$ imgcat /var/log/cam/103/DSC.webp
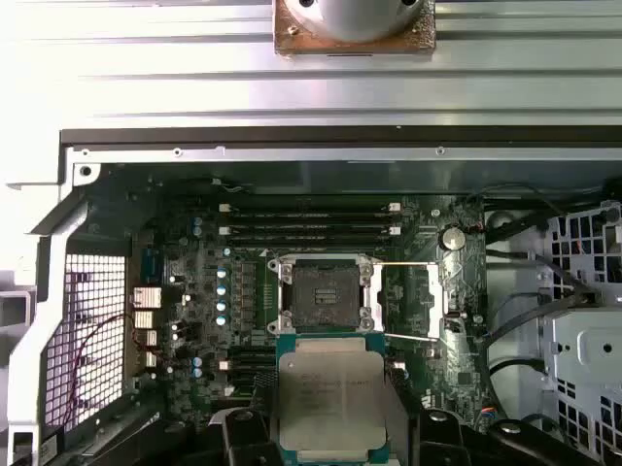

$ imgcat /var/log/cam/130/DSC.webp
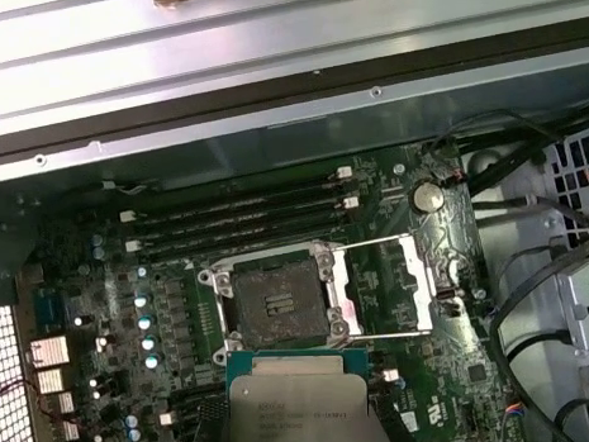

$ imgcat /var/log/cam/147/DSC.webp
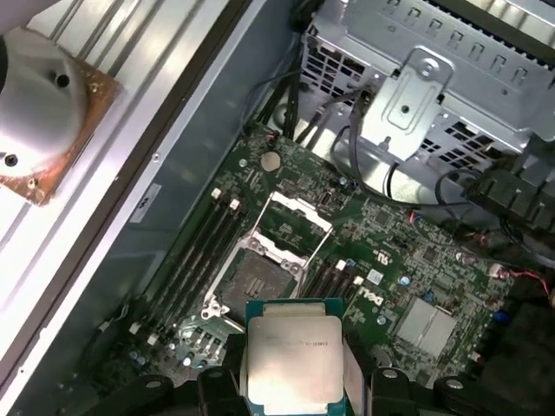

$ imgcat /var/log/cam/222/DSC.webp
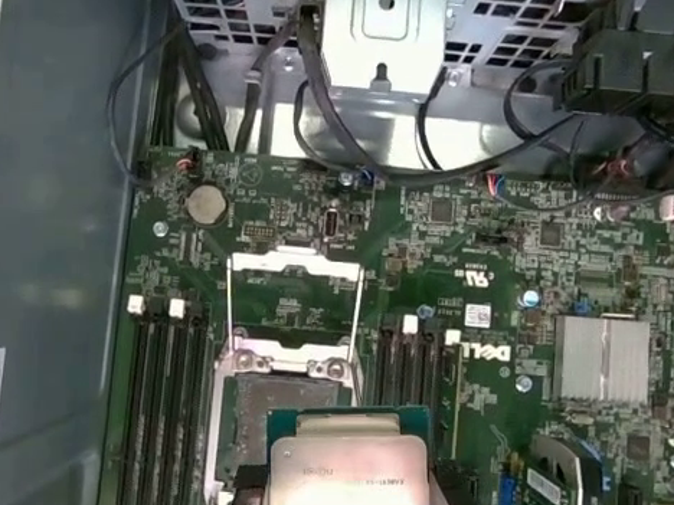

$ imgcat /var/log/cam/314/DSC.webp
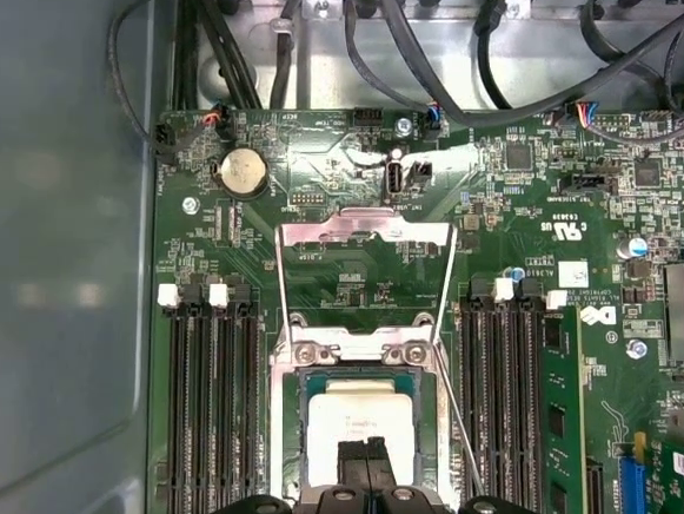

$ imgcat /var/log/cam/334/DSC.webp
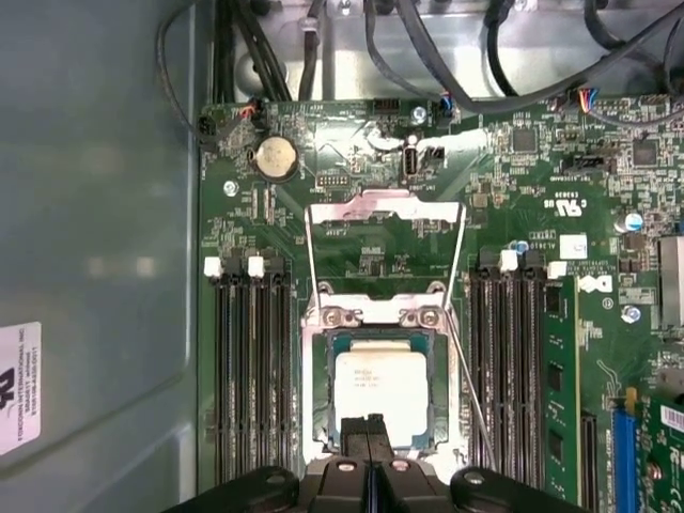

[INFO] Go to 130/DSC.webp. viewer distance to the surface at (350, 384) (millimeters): 155
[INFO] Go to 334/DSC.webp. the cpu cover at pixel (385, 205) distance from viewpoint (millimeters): 205
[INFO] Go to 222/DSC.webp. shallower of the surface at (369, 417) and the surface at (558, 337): surface at (369, 417)
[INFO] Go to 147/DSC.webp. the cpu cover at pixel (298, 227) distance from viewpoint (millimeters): 339
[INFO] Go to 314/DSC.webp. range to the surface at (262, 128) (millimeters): 211
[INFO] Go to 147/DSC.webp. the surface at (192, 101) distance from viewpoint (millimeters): 196
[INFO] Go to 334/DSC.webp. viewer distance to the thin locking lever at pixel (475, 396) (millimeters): 202
